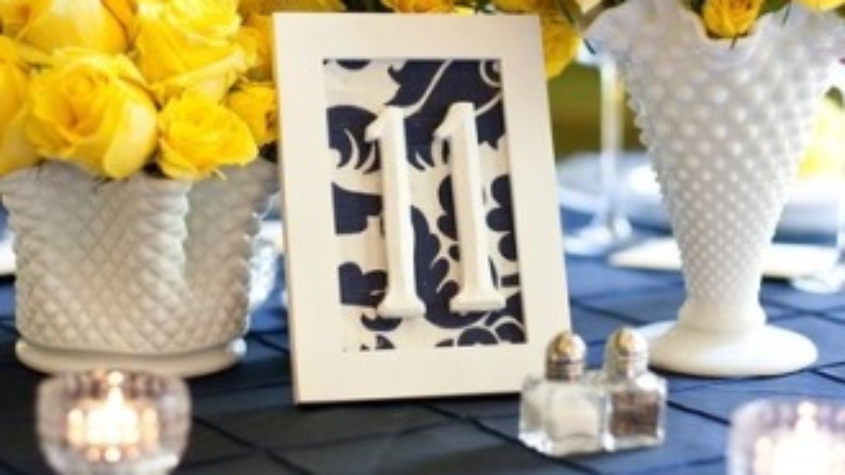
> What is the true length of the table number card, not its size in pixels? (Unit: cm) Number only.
19
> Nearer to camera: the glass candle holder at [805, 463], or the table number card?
glass candle holder
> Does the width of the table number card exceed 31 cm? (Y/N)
N
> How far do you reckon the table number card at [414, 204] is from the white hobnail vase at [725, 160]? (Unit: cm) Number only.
16
